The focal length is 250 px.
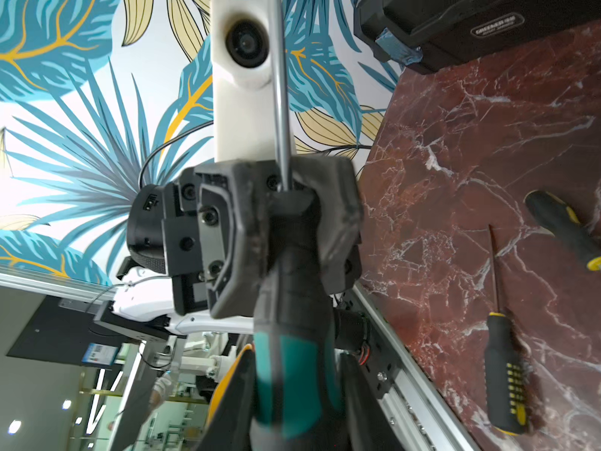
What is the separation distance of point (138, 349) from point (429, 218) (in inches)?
34.77

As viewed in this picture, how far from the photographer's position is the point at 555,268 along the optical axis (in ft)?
0.769

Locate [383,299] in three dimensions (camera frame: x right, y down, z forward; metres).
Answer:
(0.145, 0.120, 0.442)

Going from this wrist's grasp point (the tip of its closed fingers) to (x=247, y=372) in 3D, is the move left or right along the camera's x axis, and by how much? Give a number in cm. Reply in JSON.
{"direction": "left", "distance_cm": 1.7}

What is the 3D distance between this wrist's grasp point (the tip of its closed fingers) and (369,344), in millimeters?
375

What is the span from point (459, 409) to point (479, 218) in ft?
0.681

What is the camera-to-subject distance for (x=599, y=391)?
19.2 cm

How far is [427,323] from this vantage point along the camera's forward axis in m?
0.347

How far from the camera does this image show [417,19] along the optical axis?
1.097ft

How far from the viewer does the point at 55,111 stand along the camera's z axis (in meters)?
0.515

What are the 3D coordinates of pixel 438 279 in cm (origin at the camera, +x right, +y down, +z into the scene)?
(19.1, 6.8, 34.7)

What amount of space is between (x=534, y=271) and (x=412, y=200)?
20.9cm

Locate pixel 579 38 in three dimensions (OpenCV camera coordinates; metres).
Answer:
(0.295, -0.184, 0.260)

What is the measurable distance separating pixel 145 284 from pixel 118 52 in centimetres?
45.5

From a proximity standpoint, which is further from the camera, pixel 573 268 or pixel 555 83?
pixel 555 83

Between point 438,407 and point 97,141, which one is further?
point 97,141

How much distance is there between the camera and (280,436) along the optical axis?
0.066 metres

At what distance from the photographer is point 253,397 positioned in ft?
0.228

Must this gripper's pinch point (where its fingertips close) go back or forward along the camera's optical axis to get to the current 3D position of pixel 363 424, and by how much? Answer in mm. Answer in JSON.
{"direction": "back", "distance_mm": 35}

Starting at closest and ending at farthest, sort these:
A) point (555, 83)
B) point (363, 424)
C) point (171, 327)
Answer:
1. point (363, 424)
2. point (555, 83)
3. point (171, 327)

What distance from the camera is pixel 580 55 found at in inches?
10.07

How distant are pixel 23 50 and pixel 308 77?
552 millimetres

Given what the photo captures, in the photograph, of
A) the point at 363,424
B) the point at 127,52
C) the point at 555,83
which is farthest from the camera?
the point at 127,52

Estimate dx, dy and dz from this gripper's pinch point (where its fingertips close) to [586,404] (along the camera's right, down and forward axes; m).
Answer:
(0.222, 0.081, 0.100)

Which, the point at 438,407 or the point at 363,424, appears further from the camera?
the point at 438,407

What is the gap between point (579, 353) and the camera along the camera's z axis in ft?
0.679

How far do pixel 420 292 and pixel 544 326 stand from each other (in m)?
0.148
